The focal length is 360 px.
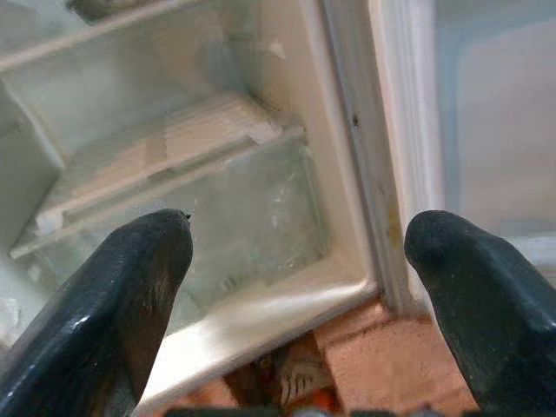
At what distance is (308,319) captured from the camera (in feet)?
1.600

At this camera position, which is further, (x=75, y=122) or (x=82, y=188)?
(x=75, y=122)

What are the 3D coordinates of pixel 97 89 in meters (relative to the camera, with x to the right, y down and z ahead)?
(-0.303, -0.193, 0.587)

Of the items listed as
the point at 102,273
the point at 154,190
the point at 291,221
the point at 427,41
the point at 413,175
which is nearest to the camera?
the point at 102,273

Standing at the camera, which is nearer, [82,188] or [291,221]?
[82,188]

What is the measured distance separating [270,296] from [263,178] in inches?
7.31

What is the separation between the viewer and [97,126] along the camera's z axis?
610 mm

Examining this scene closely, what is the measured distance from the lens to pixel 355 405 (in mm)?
429

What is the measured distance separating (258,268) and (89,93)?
1.316 ft

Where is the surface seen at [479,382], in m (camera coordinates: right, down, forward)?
(0.042, 0.037, 0.075)

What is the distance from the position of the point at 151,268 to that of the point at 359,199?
1.159ft

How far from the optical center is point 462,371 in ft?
0.267

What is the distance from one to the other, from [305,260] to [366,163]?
0.768ft

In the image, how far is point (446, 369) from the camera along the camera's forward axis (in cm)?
43.2

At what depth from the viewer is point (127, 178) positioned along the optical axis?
417 mm

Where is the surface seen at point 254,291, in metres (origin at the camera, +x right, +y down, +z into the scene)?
(-0.041, 0.129, 0.542)

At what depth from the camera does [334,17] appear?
0.953ft

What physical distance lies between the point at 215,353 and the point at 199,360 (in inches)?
0.94

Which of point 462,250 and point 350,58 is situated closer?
point 462,250

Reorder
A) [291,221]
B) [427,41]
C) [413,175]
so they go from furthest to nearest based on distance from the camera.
[291,221]
[413,175]
[427,41]

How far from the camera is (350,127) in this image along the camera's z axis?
1.133 ft

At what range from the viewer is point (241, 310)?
527 millimetres

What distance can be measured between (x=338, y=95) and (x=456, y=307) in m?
0.286
